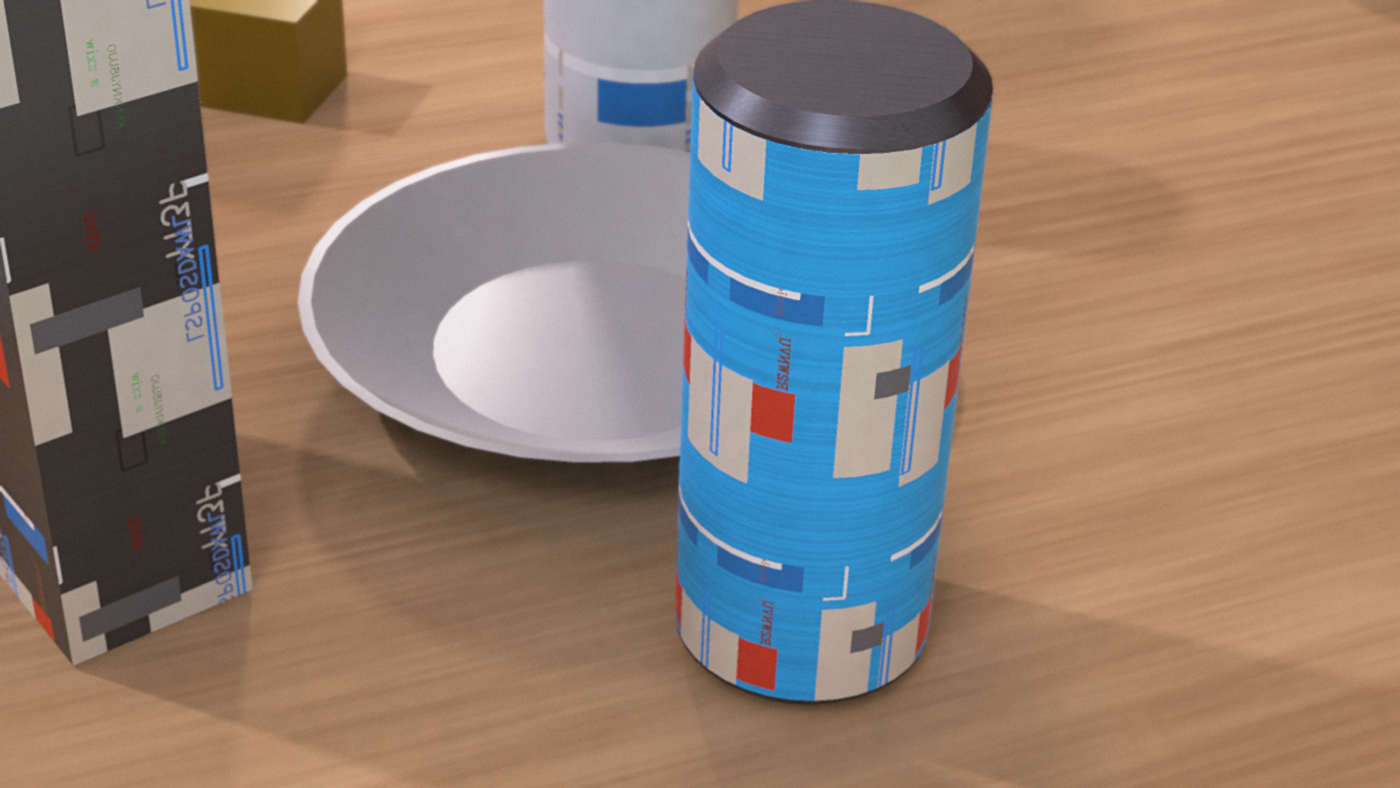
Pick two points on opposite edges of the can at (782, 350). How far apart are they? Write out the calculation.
True size ≈ 5.1 cm
Endpoints: (684, 347), (961, 357)
Size in pixels = sqrt((961 - 684)^2 + (357 - 347)^2) = 277 px
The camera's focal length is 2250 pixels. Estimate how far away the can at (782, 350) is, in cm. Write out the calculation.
Depth = focal length * true size / size in pixels = 2250 * 5.1 / 277 = 41.4 cm
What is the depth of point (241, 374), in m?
0.54
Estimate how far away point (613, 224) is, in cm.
58.7
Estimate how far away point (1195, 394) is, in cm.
54.9
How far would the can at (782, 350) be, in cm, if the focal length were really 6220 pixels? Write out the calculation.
Depth = focal length * true size / size in pixels = 6220 * 5.1 / 277 = 114.5 cm
